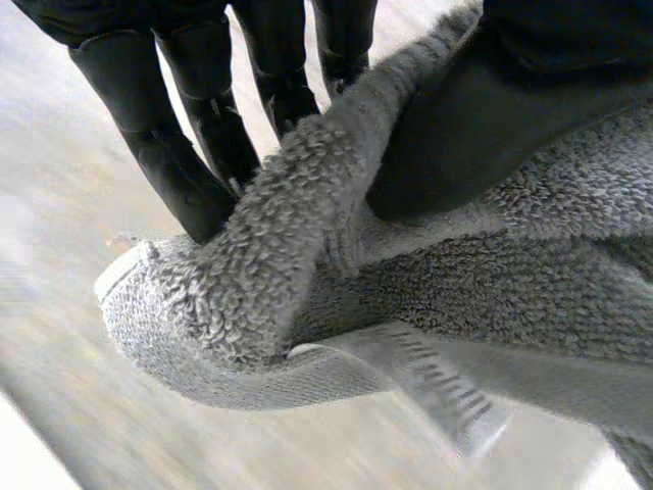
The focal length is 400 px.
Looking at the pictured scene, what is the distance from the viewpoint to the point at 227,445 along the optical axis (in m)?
0.479

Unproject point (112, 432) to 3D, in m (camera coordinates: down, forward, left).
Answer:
(0.220, 0.474, 0.256)

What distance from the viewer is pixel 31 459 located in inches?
18.04

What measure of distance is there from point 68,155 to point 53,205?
70 mm

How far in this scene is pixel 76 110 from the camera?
542 millimetres

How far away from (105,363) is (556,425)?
1.840 ft

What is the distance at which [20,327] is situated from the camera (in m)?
0.487

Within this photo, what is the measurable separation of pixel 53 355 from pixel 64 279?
94 millimetres

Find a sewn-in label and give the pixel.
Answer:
[429,379]

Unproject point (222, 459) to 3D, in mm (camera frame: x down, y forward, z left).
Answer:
(254, 477, 125)

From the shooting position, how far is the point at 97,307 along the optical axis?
49.6 cm

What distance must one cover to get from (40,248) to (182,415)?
0.279m

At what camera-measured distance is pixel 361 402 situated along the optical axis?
0.494 m

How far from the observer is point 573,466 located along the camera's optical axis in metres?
0.482

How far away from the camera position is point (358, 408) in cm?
49.3
